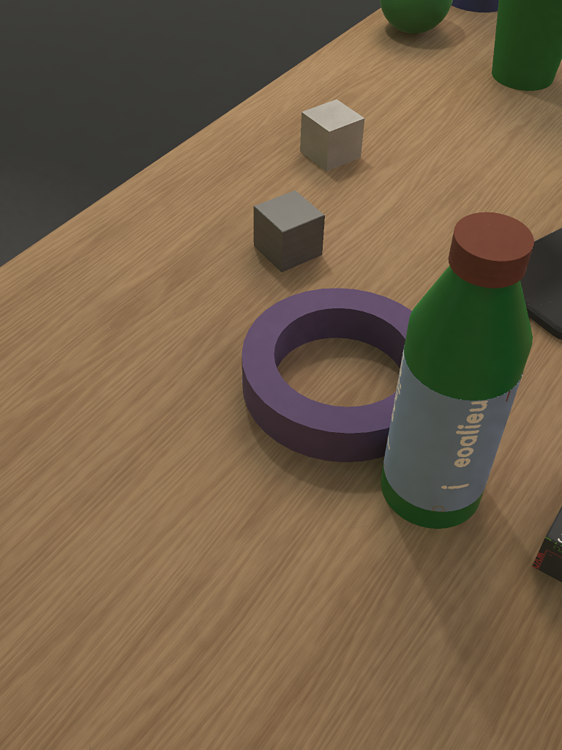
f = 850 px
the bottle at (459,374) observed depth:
34.0 centimetres
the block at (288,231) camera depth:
53.0 centimetres
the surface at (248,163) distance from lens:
63.7 centimetres
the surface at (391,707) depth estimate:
35.8 centimetres
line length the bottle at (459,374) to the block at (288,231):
22.0 centimetres
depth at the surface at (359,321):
49.8 centimetres
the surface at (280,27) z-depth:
233.1 centimetres
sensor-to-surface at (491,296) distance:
32.5 centimetres
